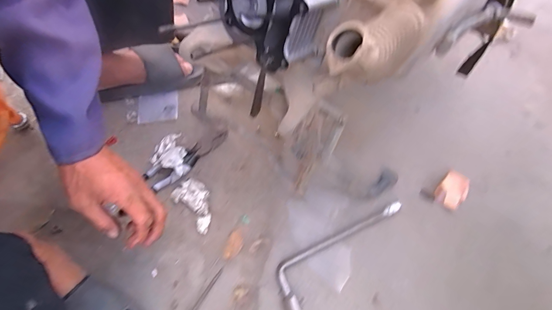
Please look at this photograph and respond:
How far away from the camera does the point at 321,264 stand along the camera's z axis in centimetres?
49.2

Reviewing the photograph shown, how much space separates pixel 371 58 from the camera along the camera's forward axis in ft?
0.795

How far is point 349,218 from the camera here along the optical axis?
1.718 feet

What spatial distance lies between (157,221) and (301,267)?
0.781 feet

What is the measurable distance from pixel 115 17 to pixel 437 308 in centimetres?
68.6

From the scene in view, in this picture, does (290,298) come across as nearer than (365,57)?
No

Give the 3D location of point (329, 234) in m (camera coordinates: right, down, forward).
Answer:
(0.090, 0.134, 0.511)

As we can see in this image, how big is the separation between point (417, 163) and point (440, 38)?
0.286 metres

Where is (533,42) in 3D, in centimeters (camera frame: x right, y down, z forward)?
(63.5, -27.7, 75.2)

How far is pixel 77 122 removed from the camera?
0.350m

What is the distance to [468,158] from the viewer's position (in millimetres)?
615

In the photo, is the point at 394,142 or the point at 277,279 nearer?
the point at 277,279

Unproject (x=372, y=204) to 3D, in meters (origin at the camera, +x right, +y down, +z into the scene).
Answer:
(0.169, 0.087, 0.534)

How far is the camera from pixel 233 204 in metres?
0.552

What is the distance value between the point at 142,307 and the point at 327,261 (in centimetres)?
29.0

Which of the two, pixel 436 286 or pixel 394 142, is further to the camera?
pixel 394 142

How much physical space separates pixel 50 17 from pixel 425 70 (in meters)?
0.648

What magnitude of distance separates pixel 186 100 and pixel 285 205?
12.32 inches

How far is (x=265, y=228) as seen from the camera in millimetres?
524

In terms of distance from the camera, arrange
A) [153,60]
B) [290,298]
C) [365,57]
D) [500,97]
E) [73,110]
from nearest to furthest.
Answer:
[365,57] → [73,110] → [290,298] → [153,60] → [500,97]

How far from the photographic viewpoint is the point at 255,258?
509mm

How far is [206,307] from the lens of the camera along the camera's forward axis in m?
0.468

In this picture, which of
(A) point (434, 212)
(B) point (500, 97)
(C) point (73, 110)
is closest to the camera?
(C) point (73, 110)
